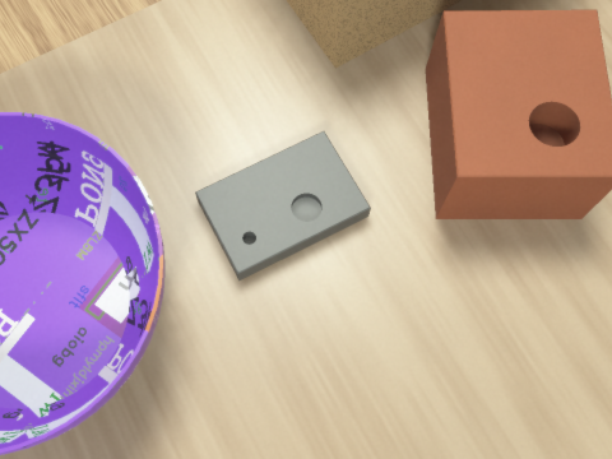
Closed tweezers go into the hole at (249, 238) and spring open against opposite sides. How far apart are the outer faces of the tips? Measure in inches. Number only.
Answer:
0.2
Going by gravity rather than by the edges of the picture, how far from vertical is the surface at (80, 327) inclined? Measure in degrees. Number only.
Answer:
90
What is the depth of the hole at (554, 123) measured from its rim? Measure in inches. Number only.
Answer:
0.7
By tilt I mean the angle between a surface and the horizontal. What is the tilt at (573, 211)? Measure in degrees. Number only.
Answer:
90
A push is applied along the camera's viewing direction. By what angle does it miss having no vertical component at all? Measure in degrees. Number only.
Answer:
70
